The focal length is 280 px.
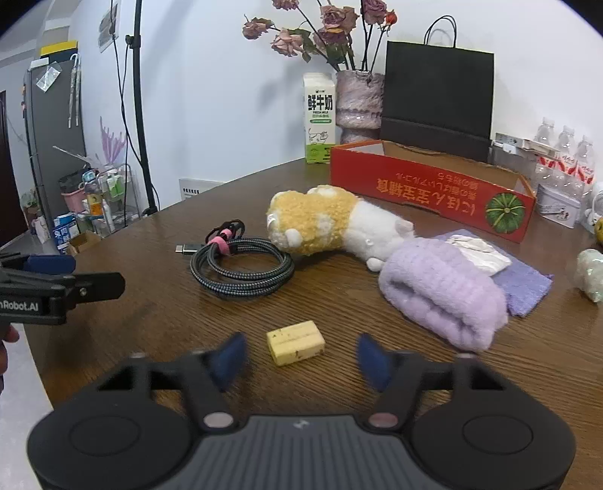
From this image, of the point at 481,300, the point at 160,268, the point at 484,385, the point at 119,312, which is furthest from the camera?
the point at 160,268

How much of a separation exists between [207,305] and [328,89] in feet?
1.877

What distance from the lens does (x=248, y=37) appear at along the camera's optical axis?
52.1 centimetres

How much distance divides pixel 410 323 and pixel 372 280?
0.057 m

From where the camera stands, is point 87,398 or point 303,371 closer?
point 87,398

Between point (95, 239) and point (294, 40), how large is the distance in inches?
68.94

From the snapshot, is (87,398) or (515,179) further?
(515,179)

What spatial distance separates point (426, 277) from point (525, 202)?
249 mm

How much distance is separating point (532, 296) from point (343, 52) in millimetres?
614

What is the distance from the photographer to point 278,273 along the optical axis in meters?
0.222

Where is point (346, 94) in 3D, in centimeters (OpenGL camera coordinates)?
(10.1, 40.7, -54.6)

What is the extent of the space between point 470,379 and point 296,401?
0.095 m

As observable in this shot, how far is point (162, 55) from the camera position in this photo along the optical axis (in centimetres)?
88.6

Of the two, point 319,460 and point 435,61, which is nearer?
point 319,460

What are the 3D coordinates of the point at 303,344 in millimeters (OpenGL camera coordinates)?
(1, -42, -160)

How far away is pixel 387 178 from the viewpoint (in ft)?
1.263

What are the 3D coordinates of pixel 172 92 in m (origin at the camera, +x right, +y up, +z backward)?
(-0.586, 0.804, -0.968)

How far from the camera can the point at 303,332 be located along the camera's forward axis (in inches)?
6.60

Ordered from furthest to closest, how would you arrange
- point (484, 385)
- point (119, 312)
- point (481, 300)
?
point (119, 312)
point (481, 300)
point (484, 385)

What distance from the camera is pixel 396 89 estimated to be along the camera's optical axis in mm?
498

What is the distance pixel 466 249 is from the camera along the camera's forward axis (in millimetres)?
231

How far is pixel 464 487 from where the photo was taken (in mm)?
32

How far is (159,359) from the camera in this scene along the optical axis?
0.527 ft
